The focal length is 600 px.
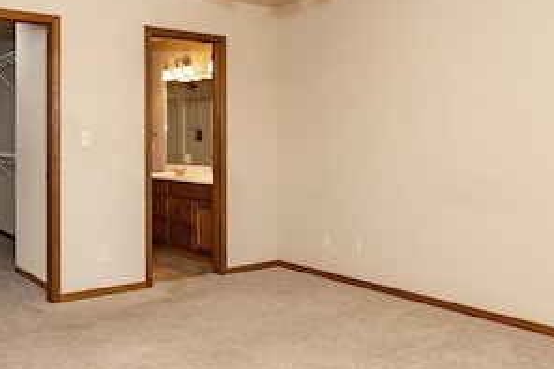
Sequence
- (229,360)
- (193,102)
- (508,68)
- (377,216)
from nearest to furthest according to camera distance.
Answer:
(229,360) < (508,68) < (377,216) < (193,102)

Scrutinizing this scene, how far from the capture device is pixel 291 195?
5.71 meters

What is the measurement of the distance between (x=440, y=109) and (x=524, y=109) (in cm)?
59

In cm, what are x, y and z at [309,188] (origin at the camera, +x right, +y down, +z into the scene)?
(26, 2, 553)

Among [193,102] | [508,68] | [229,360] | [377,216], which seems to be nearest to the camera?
[229,360]

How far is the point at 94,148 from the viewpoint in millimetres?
4476

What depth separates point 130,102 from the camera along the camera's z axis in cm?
466

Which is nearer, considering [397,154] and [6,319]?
[6,319]

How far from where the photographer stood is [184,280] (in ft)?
16.9

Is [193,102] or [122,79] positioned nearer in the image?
[122,79]

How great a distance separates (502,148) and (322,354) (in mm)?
1831

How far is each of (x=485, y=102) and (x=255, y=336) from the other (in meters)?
2.17

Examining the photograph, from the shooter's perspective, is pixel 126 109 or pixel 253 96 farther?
pixel 253 96

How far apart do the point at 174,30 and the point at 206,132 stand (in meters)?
1.73

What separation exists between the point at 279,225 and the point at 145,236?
1.47 metres

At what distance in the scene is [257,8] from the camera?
5.52 meters

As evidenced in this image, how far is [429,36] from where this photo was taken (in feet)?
14.9

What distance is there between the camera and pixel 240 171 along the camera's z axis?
216 inches

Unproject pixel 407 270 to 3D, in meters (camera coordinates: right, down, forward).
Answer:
(0.94, 0.63, 4.84)

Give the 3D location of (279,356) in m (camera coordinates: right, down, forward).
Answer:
(-0.01, 0.93, 3.44)

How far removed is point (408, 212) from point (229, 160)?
158 cm

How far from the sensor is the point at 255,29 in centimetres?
552

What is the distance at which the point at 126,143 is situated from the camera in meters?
4.66
